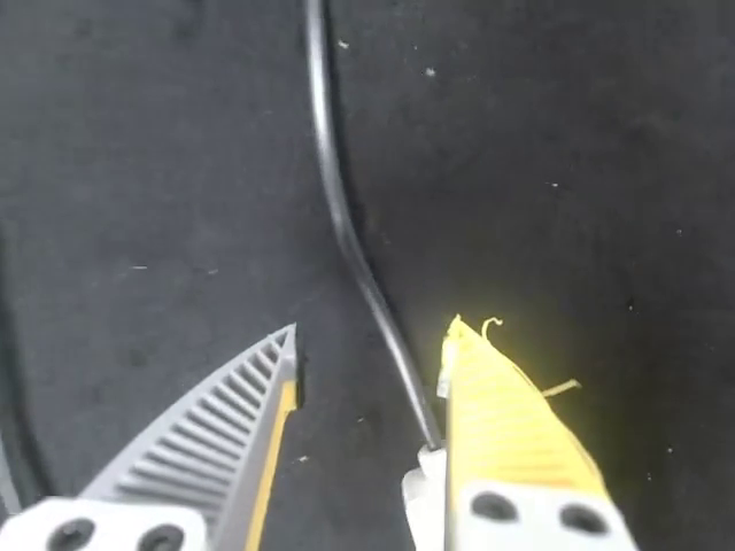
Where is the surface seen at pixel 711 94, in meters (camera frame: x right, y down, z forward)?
(0.098, -0.047, 0.143)

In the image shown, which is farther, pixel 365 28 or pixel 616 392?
pixel 616 392

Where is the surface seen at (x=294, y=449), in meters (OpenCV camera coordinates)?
(-0.018, 0.054, 0.156)

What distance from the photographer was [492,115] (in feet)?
0.463

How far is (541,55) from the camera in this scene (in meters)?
0.139

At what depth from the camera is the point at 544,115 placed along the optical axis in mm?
142

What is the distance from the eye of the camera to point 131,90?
135mm

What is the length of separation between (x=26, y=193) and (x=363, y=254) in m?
0.090

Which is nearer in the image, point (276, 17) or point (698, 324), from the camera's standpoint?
point (276, 17)

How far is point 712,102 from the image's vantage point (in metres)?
0.143

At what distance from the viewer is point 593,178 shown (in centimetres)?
14.5

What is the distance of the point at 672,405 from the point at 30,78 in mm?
201

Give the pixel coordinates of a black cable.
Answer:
(346,231)

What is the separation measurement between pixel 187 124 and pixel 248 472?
0.298ft

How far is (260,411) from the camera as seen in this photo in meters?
0.099

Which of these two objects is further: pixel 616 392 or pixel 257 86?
pixel 616 392

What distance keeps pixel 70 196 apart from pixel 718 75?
0.582 feet

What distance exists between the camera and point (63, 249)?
0.461 feet
